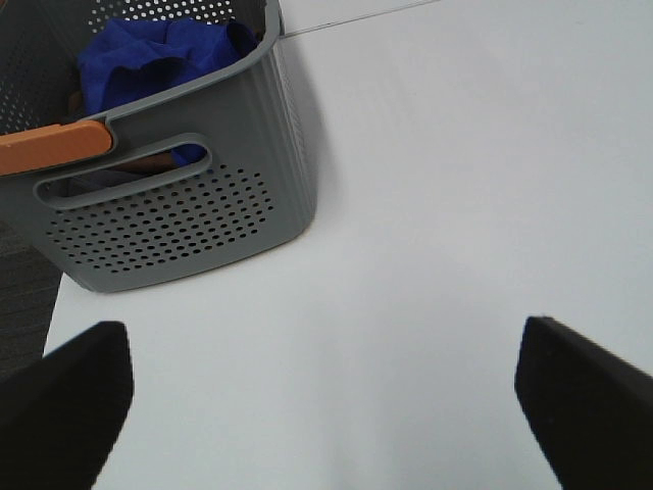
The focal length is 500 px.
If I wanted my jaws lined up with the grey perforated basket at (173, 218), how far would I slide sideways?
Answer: 0.112 metres left
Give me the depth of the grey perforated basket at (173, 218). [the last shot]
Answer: around 0.388 metres
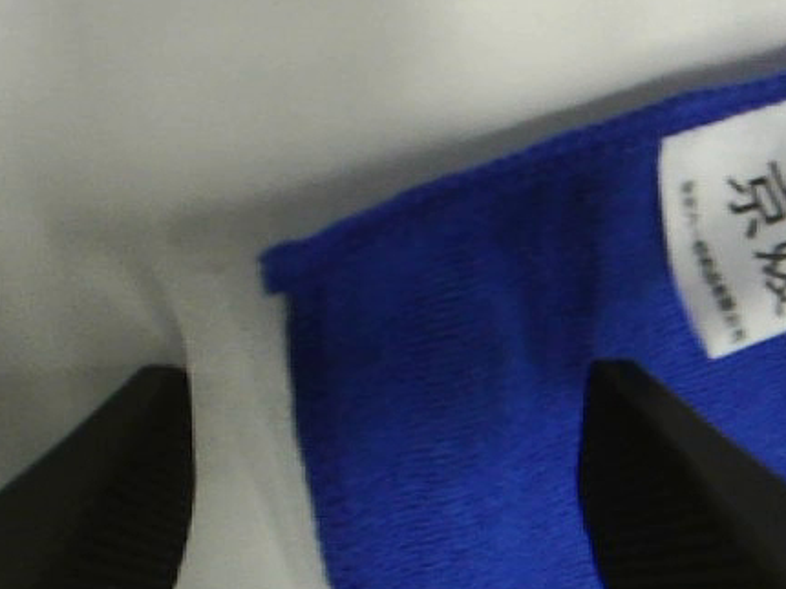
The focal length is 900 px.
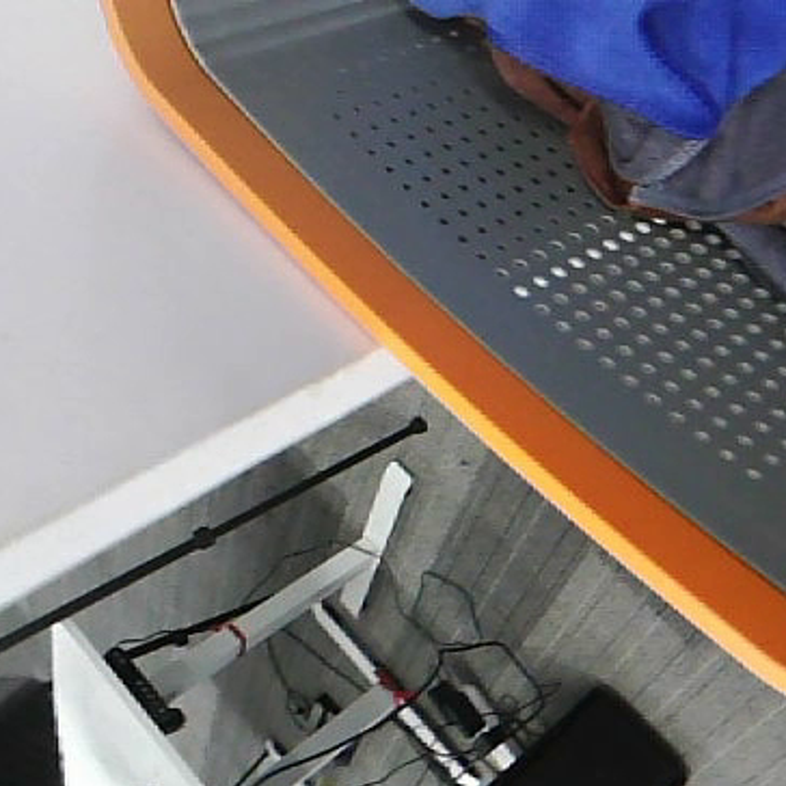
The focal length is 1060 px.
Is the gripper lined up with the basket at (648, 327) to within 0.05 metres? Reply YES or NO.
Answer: NO
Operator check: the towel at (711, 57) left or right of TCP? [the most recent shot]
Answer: right
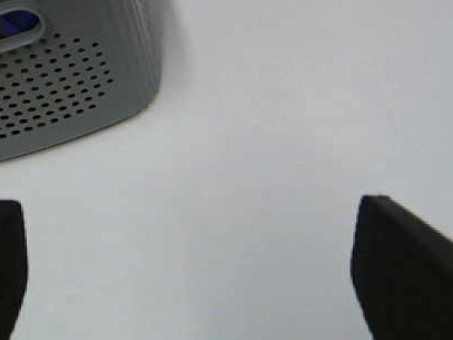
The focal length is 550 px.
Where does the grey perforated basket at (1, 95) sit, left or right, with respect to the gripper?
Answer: left
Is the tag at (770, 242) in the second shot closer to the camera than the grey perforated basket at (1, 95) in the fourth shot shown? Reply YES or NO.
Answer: YES
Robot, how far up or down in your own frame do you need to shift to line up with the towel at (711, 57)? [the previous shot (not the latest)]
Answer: 0.075 metres up
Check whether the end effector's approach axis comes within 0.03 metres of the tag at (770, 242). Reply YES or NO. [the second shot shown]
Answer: NO
